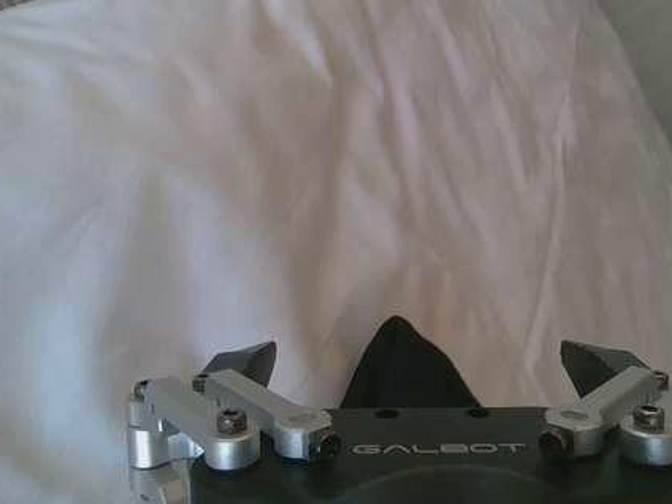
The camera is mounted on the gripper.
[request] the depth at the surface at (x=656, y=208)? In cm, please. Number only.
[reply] 93
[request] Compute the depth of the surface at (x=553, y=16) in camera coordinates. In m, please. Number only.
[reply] 0.81
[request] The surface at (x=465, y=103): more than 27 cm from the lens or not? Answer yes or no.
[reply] yes
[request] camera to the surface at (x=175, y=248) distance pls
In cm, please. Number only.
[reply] 22
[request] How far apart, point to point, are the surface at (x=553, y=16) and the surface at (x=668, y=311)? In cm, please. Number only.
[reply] 41
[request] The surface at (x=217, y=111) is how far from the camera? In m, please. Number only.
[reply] 0.26
